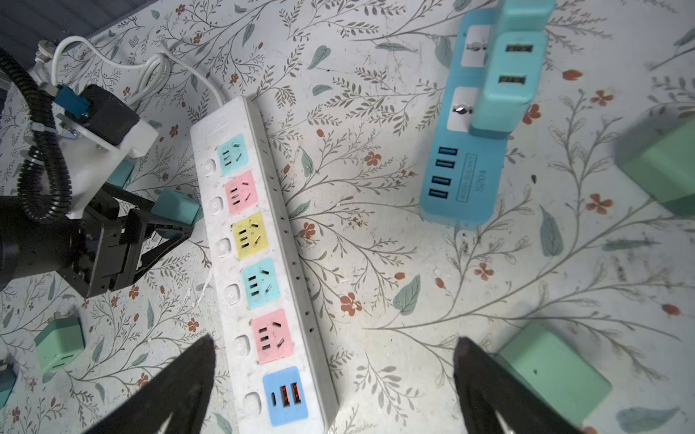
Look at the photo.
Under 15 cm from the camera, the white power strip at (260, 259)?
No
Does the spot at pixel (121, 38) or the blue strip at (466, 150) sit farther from the camera? Tell me briefly.
Probably the spot at pixel (121, 38).
Assess if the spot at pixel (489, 343) is at a larger distance from the camera than the spot at pixel (463, 372).
Yes
Which one is more distant from the lens: the spot at pixel (465, 406) or the spot at pixel (427, 18)? Answer in a sentence.
That's the spot at pixel (427, 18).
Work out how far the spot at pixel (536, 156) is from the camera's viewpoint. Round it. Tell me briefly.
Approximately 19 cm.
